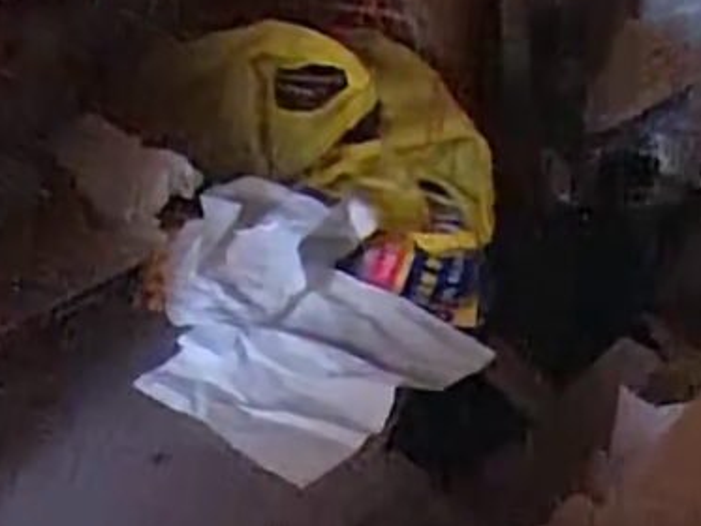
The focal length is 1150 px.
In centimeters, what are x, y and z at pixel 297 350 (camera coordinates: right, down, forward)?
(-3.0, 4.9, 64.1)

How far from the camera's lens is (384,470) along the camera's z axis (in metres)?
0.751

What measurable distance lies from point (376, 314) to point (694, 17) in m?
0.583

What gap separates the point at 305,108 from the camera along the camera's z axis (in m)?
0.843

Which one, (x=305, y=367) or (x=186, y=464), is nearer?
(x=305, y=367)

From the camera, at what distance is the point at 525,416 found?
2.445ft

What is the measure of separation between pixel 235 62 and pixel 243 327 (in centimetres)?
24.1

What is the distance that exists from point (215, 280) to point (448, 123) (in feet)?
0.796

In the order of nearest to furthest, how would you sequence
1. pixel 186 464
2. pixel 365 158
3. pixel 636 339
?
pixel 186 464 < pixel 365 158 < pixel 636 339

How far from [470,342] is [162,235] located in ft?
0.704

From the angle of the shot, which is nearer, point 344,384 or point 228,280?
point 344,384

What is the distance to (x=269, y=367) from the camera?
630 mm

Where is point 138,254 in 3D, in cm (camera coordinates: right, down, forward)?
(-13.6, -0.5, 73.5)

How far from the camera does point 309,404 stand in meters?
0.610

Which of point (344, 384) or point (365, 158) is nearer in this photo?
point (344, 384)

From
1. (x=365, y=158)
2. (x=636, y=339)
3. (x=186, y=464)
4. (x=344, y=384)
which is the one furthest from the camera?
(x=636, y=339)

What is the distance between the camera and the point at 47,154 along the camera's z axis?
707 mm

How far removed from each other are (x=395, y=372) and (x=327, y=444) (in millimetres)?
61

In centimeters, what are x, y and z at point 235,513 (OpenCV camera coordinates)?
(-7.3, 15.9, 72.5)

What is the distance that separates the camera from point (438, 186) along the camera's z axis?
0.846m

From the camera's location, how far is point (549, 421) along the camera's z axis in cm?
74.9

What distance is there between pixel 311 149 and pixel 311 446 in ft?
1.024

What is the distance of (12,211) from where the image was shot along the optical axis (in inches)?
26.61
